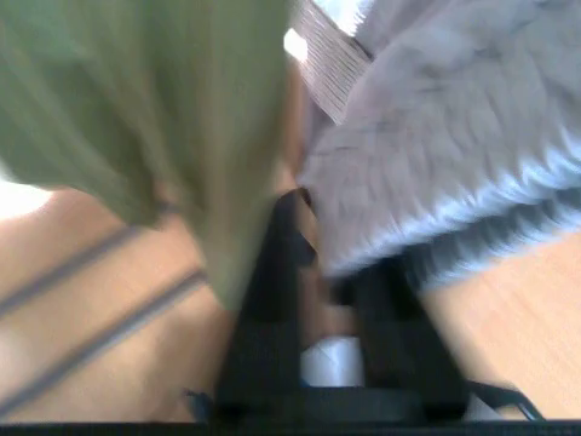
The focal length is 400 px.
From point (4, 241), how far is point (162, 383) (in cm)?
38.8

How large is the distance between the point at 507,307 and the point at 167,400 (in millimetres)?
691

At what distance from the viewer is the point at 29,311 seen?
2.179 ft

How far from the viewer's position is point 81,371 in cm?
64.4

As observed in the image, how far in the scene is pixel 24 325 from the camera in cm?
65.6

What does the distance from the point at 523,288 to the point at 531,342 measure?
110mm

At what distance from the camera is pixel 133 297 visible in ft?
2.30

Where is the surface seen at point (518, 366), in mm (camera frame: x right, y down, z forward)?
(452, 294, 773)

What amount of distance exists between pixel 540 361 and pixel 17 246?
1.03m

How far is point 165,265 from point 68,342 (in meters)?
0.20

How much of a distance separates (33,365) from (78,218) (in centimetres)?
26.3

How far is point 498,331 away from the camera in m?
0.80

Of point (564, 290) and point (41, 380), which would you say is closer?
point (41, 380)

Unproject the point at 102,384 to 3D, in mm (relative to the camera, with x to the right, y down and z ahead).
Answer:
(-312, 276, 642)

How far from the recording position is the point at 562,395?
76.3 cm

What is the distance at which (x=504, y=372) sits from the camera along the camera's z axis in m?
0.77

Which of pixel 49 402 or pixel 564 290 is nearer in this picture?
pixel 49 402

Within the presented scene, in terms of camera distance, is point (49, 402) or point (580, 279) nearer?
point (49, 402)

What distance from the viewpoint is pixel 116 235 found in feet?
2.42

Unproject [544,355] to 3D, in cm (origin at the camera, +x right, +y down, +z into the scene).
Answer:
(51.2, 27.8, 78.9)

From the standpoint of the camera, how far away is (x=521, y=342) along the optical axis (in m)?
0.79
